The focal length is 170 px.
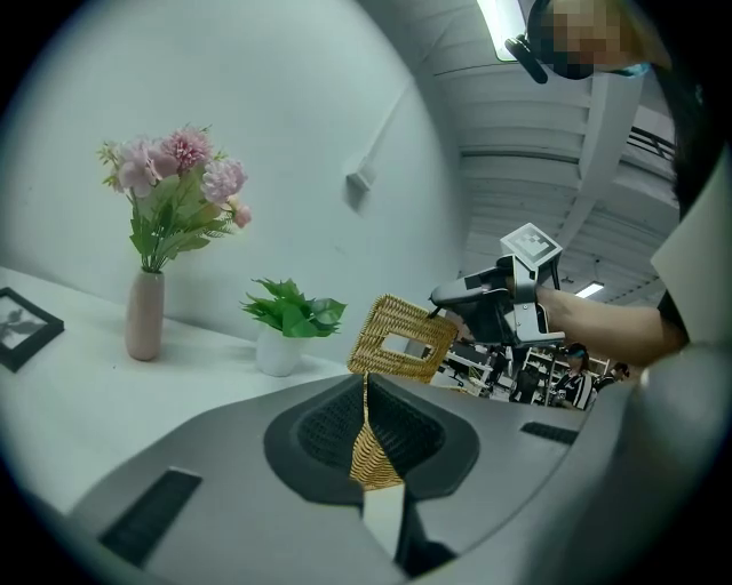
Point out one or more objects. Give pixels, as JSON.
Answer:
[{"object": "tilted wicker lid", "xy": [396, 314]}]

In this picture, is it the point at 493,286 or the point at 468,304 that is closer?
the point at 493,286

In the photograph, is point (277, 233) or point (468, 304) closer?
point (468, 304)

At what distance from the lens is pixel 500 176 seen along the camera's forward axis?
1275 millimetres

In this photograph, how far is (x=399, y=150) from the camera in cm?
68.3

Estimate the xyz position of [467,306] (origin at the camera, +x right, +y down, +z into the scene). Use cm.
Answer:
(15.2, 2.4, 23.5)

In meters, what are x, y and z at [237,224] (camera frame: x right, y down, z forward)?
(-0.234, -0.121, 0.263)

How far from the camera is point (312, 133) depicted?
0.39 metres

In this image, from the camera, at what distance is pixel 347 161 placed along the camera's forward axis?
50.3 cm

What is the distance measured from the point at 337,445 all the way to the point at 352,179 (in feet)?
2.13

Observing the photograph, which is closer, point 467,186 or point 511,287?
point 511,287

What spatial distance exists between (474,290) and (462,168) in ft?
6.61

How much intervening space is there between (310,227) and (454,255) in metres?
1.85

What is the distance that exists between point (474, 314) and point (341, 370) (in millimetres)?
359

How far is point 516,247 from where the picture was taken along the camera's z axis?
0.19 m

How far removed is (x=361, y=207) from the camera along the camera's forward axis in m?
0.61

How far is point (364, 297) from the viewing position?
2.490ft

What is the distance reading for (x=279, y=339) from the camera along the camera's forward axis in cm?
28.5
